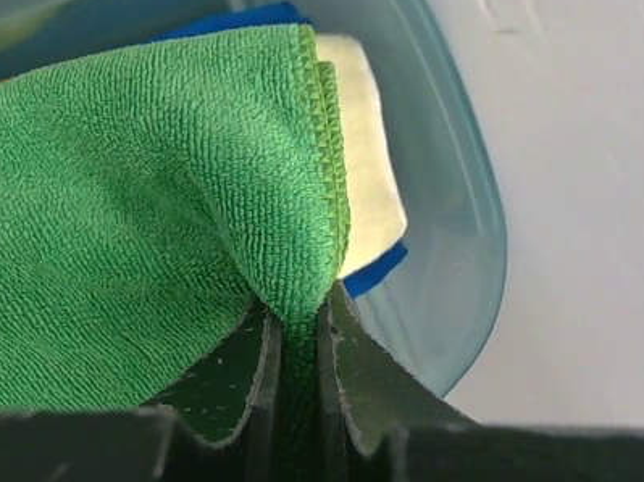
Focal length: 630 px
Prompt: For the log: distance between point (149,452) and point (139,242), in centimeters?
Response: About 12.7 cm.

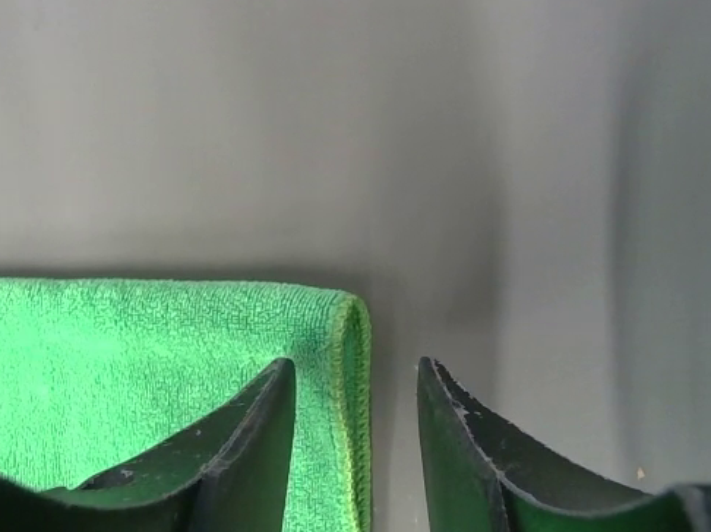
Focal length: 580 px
Prompt: For the log: distance between point (133,259) and point (129,485), in centimeters?
Response: About 12.0 cm.

